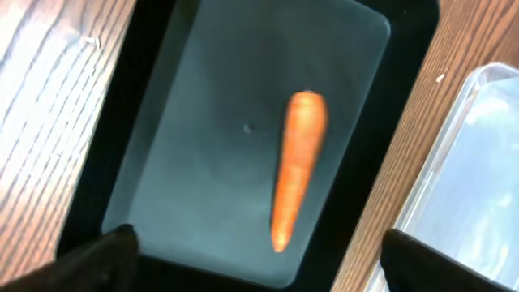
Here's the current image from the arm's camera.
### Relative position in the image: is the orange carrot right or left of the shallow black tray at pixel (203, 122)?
right

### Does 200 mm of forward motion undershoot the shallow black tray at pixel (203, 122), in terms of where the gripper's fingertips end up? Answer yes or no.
No

